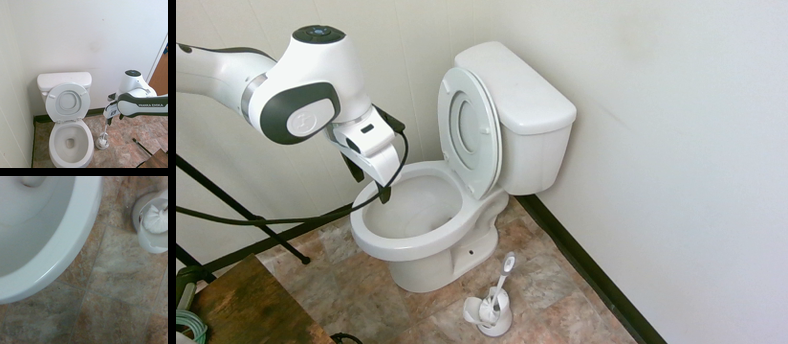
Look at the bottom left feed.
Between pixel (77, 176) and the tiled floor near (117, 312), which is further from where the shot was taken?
tiled floor near (117, 312)
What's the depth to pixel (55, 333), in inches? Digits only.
34
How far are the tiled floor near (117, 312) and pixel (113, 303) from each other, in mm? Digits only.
25
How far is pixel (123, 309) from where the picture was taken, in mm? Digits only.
863
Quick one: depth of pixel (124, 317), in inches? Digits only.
34
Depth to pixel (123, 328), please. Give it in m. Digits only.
0.86
